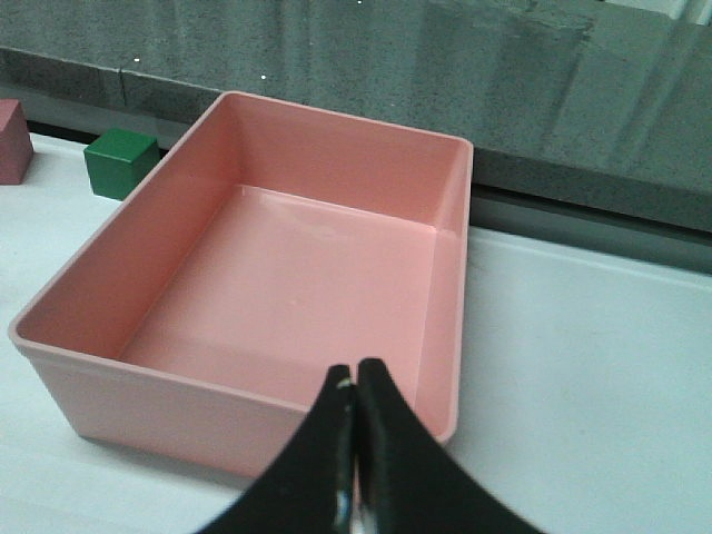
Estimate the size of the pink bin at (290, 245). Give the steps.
Real size: about 23.8 cm
Opposite edges: (80, 249), (461, 329)
Apparent size = sqrt((461 - 80)^2 + (329 - 249)^2) = 389 px
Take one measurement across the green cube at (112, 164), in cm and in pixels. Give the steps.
Real size: about 6.8 cm
Opposite edges: (92, 186), (141, 134)
Apparent size = sqrt((141 - 92)^2 + (186 - 134)^2) = 71 px
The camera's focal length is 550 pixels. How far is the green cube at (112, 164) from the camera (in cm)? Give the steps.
Distance = focal length * real size / apparent size = 550 * 6.8 / 71 = 52.7 cm
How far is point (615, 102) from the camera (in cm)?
63.7
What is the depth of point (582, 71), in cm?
70.4
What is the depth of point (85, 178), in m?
0.555
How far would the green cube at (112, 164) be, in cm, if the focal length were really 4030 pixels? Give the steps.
Distance = focal length * real size / apparent size = 4030 * 6.8 / 71 = 386.0 cm
